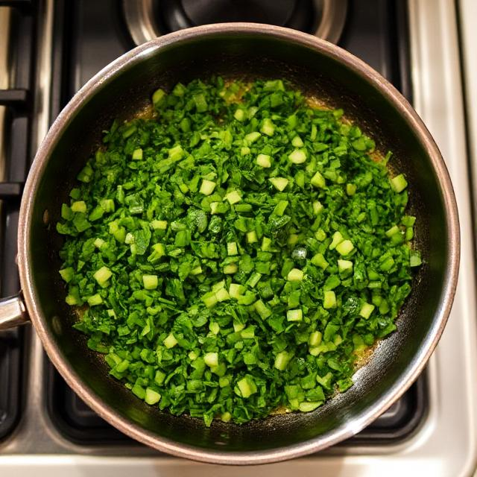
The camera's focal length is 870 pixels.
Query: how wide the dark green leafy greens is? A rough figure will do. Reply in plain English.
Result: Around 0.22 meters across.
